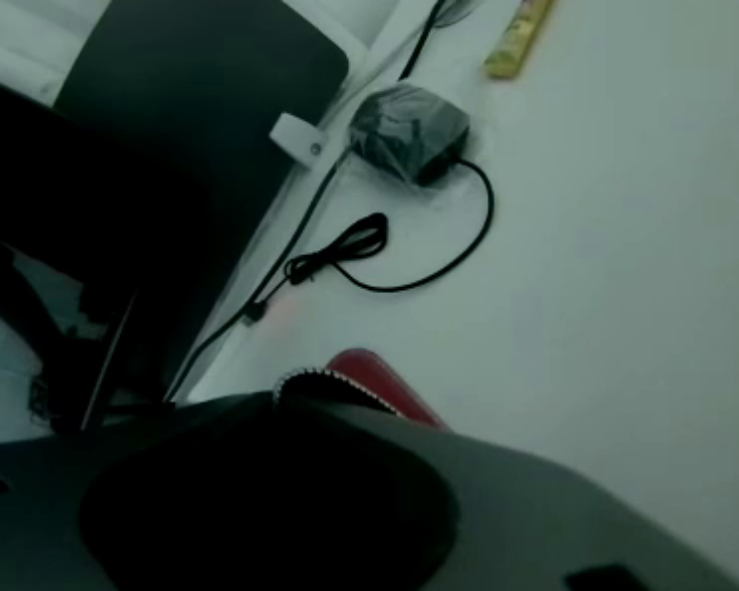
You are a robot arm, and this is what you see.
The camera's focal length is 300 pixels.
I'd like to know the distance between point [417, 327] and point [469, 271]. Use cm. Use a full sentence. The Euclidean distance from point [417, 327] to point [469, 271] measures 3.9 cm.
the depth at point [238, 146] (cm)? Use a full sentence. Seen from the camera, point [238, 146] lies at a depth of 25.1 cm.
Can you tell if point [196, 108] is more than 13 cm away from the camera? yes
